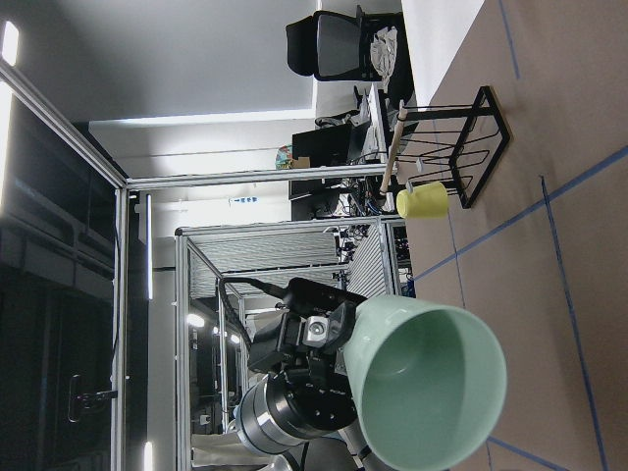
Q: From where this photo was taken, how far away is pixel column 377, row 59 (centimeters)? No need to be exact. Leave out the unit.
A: 324
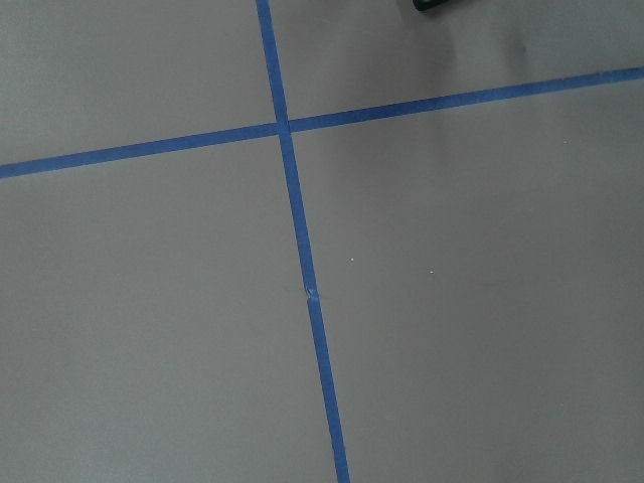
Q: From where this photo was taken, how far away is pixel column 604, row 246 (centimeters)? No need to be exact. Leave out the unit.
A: 39
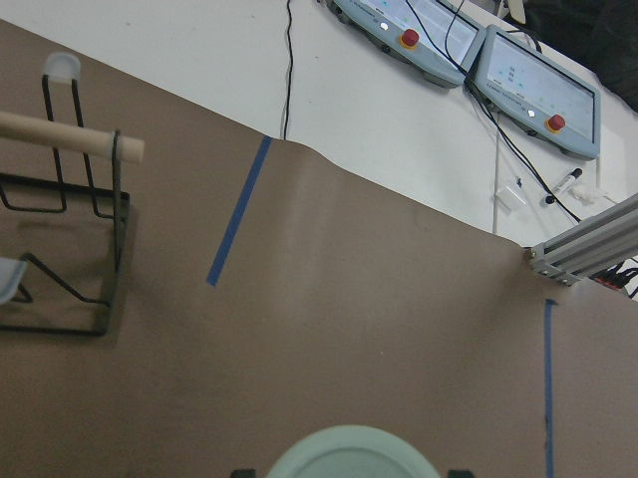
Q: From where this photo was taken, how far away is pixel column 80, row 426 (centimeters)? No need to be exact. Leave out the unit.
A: 34
